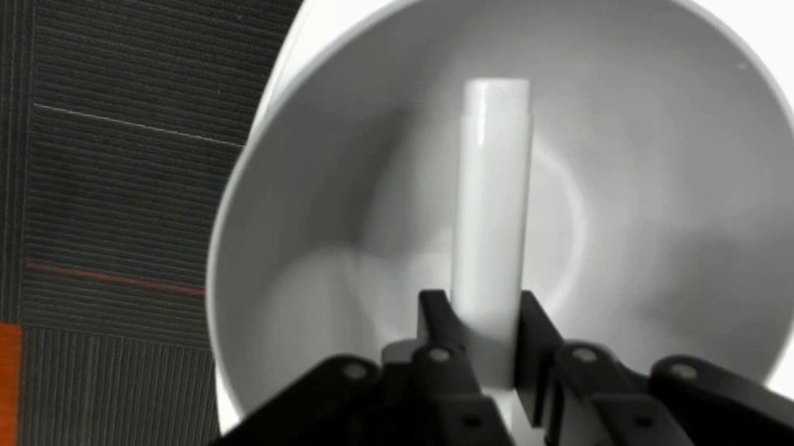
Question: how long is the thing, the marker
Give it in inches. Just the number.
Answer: 2.7

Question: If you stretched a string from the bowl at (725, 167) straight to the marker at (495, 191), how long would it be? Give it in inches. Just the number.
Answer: 3.4

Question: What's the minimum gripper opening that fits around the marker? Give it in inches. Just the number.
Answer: 0.7

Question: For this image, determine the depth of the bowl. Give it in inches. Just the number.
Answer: 7.1

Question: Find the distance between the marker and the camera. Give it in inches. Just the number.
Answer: 5.7

